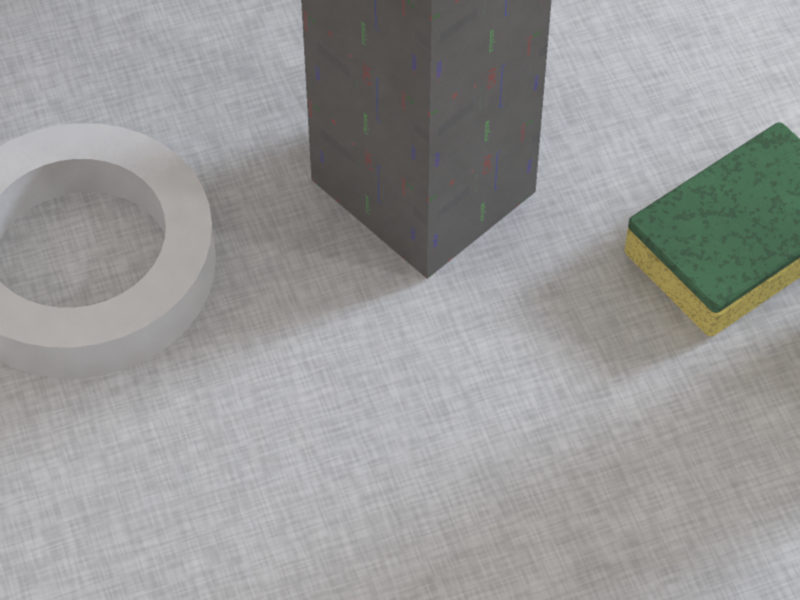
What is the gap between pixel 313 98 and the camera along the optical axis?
926 mm

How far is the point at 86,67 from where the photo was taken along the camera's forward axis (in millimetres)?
1015

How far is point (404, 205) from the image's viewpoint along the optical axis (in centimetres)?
92.3

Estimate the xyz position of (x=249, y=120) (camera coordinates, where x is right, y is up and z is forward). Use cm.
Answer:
(-6.7, 8.0, 99.8)

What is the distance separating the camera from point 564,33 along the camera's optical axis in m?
1.02

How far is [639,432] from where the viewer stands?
0.91 m

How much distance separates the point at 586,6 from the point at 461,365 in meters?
0.20

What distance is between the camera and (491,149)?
3.004 ft

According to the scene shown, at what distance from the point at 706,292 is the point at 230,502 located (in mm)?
211

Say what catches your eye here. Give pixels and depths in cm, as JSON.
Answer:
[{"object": "sponge", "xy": [726, 232], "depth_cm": 93.4}]

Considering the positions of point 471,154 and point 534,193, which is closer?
point 471,154

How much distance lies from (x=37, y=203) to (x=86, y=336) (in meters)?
0.09

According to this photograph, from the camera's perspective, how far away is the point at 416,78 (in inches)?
33.33

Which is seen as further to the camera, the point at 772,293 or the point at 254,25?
the point at 254,25

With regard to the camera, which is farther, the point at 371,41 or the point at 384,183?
the point at 384,183

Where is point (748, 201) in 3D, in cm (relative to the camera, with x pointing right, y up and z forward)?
(14.6, 4.1, 94.2)

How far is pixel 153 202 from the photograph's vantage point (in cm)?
95.6

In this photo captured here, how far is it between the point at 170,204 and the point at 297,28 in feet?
0.42
